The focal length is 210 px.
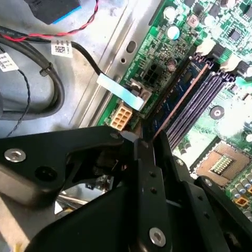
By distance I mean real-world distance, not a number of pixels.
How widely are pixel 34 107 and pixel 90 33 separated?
77 mm

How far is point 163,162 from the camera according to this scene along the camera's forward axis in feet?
0.360

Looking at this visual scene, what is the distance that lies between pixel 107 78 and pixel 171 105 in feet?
0.154

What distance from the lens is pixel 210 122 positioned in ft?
0.558

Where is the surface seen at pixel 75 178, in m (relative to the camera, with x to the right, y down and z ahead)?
(-0.022, 0.024, 0.095)

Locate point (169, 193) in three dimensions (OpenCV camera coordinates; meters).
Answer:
(0.020, 0.030, 0.092)

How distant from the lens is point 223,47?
0.457ft

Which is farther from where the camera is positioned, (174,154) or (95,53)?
(174,154)

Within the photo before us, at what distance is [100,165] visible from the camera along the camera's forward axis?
0.341 feet

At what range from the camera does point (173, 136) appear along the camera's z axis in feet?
0.530

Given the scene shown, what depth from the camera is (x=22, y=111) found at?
0.578 feet

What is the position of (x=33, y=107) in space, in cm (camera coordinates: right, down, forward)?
(-7.7, -1.6, 18.0)

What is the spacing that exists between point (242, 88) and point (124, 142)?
0.354 feet

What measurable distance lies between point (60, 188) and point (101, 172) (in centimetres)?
3.9

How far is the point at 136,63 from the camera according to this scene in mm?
151

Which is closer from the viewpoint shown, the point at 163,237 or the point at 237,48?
the point at 163,237

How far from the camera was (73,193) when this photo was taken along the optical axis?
0.223 metres

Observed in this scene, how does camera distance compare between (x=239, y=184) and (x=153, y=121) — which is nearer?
(x=153, y=121)

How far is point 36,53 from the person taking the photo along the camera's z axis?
0.477 feet

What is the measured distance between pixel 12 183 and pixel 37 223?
0.55 inches

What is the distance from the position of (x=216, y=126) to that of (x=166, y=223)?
0.427 feet

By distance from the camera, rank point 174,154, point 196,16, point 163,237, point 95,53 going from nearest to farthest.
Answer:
1. point 163,237
2. point 196,16
3. point 95,53
4. point 174,154

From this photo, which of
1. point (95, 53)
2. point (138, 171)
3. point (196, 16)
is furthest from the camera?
point (95, 53)
